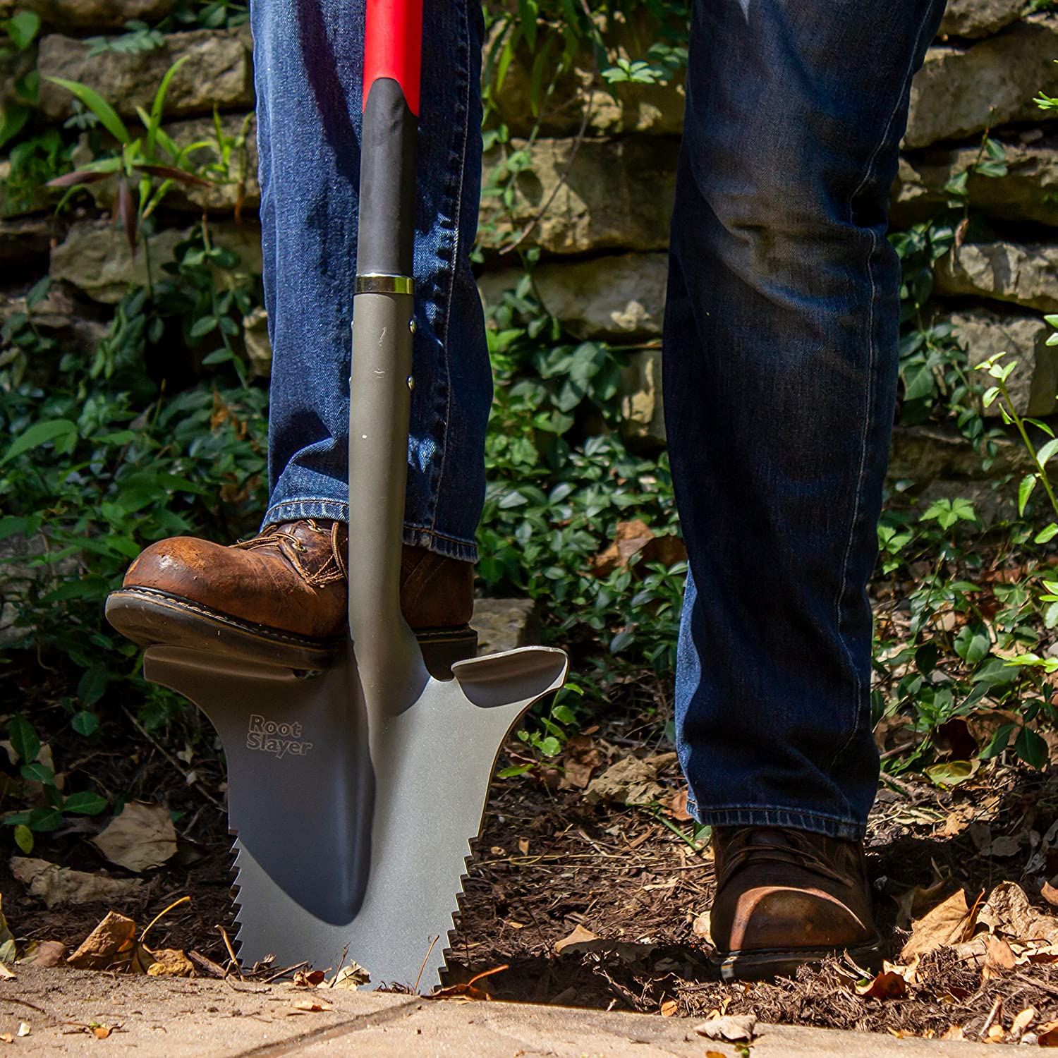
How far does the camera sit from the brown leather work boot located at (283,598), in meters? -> 1.20 m
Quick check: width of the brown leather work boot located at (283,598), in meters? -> 0.10 m
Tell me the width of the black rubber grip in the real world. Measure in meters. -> 0.04 m
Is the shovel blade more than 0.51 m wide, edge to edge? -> no
